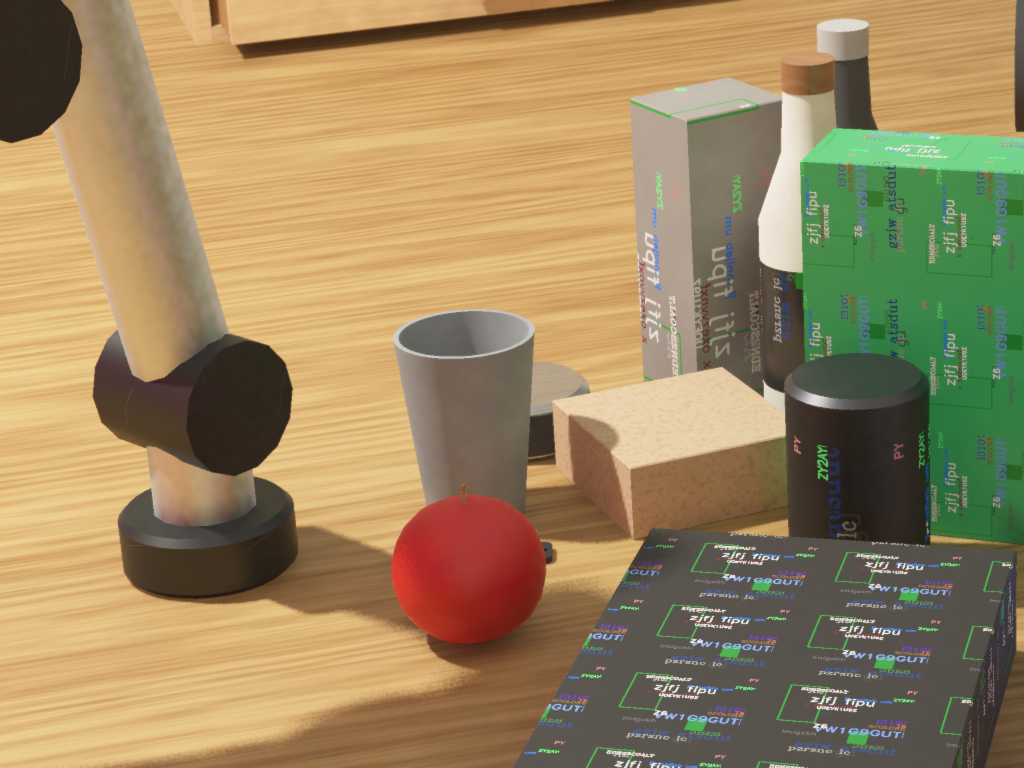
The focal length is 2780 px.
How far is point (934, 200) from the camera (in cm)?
143.1
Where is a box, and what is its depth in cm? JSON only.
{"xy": [702, 225], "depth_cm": 162.0}
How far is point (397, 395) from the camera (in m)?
1.746
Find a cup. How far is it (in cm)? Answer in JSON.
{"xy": [469, 401], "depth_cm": 150.6}
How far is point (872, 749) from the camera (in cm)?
117.4
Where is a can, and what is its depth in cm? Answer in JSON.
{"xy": [858, 449], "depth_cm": 140.2}
